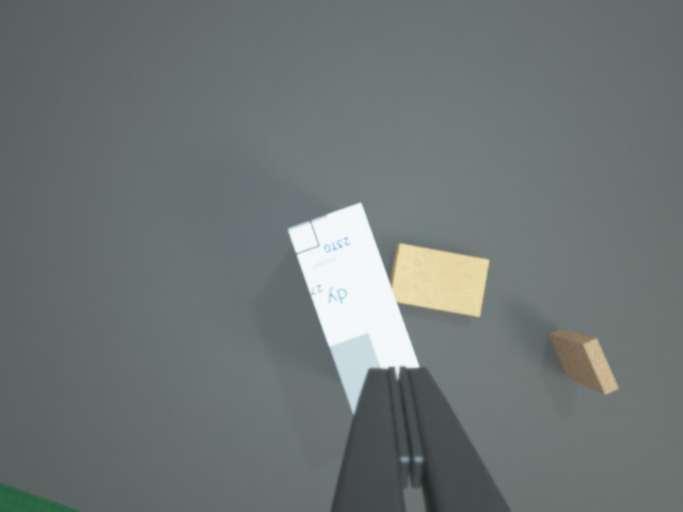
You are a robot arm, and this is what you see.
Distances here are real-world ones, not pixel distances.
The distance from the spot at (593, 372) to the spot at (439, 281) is 0.168 m.
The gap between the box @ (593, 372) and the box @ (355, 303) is 0.163 m.
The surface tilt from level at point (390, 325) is 0°.
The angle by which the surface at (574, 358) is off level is 90°.
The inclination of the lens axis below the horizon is 88°.
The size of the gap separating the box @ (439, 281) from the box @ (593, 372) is 0.086 m.
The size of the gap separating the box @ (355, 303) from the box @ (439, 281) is 0.006 m.
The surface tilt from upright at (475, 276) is 90°.
